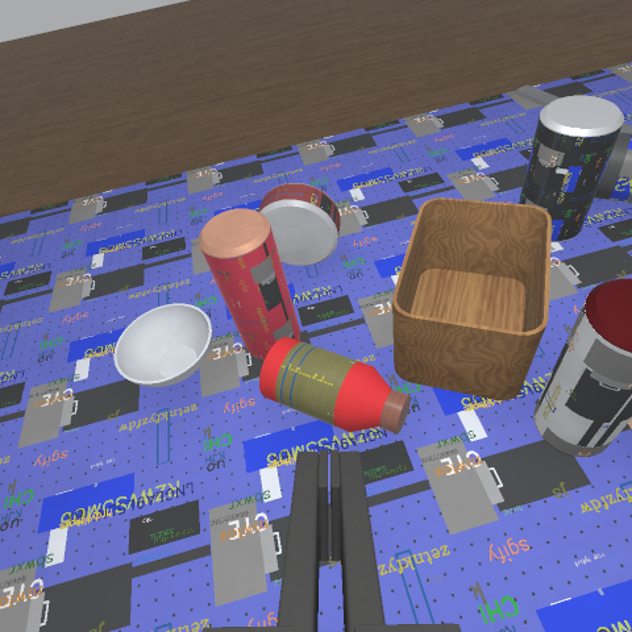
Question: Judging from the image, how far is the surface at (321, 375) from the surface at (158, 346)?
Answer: ~18.3 cm

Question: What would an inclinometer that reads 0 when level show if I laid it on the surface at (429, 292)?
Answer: ~0°

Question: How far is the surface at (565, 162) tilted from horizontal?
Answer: ~90°

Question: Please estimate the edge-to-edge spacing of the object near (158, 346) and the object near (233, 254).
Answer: ~2.1 cm

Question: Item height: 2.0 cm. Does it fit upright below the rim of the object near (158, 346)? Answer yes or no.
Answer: yes

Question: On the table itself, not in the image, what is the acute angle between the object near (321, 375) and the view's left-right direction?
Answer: ~28°

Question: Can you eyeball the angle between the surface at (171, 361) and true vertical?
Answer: ~90°

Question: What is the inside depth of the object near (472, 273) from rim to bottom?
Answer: ~8.3 cm

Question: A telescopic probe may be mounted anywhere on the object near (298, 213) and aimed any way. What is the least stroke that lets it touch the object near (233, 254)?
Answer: ~6.8 cm

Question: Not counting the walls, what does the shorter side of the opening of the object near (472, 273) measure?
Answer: ~9.8 cm

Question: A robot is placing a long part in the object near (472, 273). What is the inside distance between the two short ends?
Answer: ~13.2 cm

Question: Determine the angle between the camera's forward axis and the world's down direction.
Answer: ~41°

